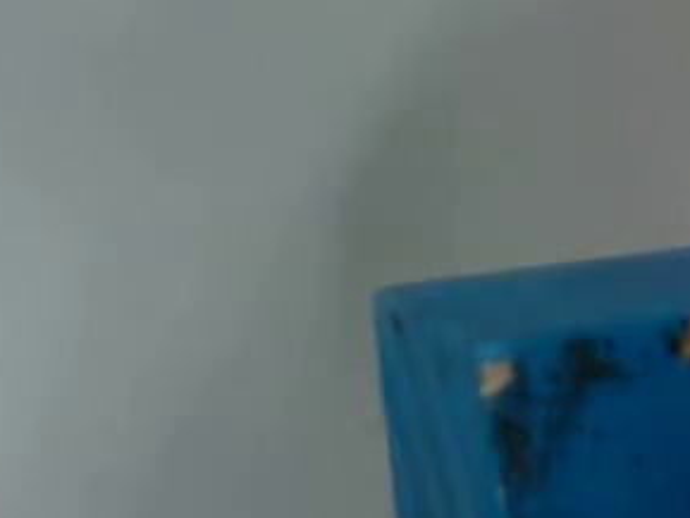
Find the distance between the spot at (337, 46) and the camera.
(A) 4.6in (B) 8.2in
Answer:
(B)
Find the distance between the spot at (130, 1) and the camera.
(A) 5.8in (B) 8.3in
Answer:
(B)
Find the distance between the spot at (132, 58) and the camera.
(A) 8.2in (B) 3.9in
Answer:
(A)
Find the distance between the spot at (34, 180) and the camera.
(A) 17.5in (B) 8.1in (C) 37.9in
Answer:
(B)
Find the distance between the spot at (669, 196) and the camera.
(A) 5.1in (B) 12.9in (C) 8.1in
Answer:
(C)
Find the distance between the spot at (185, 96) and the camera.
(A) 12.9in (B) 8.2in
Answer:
(B)
